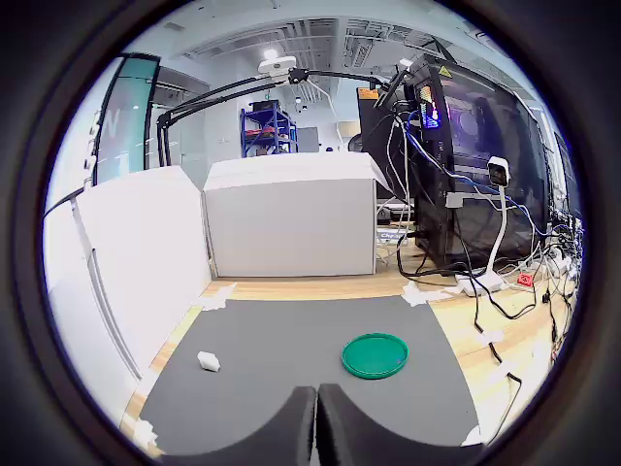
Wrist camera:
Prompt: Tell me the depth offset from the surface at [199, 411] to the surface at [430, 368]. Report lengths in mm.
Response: about 56 mm

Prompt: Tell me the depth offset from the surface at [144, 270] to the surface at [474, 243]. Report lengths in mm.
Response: about 172 mm

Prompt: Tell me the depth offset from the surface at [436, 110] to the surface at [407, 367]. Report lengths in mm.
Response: about -136 mm

